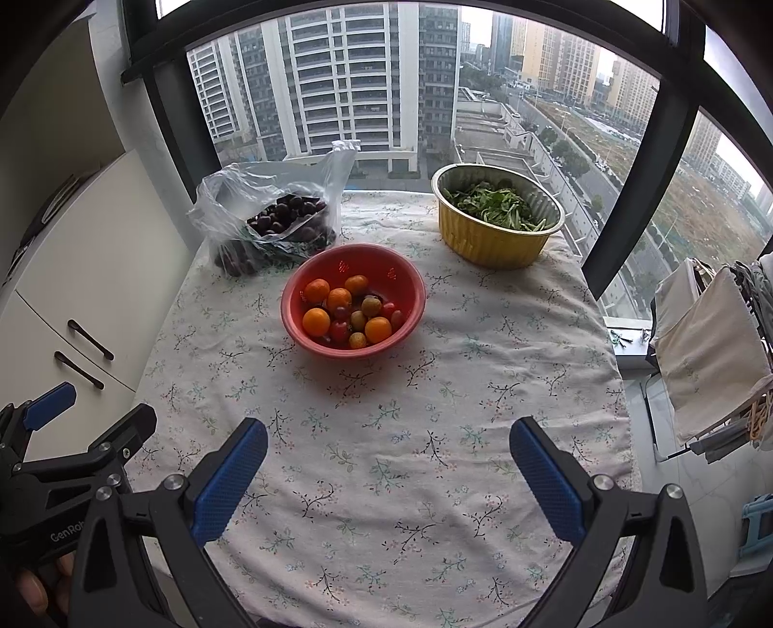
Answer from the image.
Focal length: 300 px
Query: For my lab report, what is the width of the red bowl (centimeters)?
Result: 19.7 cm
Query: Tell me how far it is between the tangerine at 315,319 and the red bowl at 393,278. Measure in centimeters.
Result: 13.7 cm
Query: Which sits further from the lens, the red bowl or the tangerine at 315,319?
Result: the red bowl
